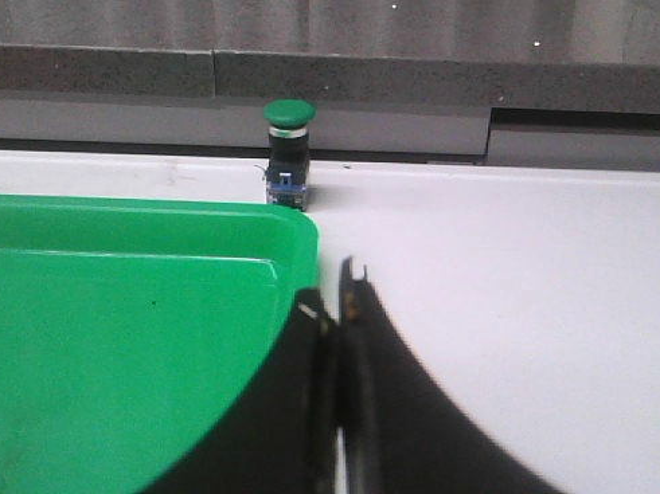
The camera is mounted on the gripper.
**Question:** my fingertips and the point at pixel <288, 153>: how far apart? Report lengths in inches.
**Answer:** 14.0

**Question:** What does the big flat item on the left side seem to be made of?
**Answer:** It looks like it's made of plastic.

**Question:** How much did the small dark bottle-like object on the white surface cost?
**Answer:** The photo doesn't show what it cost, so I can't tell.

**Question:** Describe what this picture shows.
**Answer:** Dark gripper fingers reach over a white surface holding a green tray-like item and a small dark object with a green top, with a grey stone-like ledge behind.

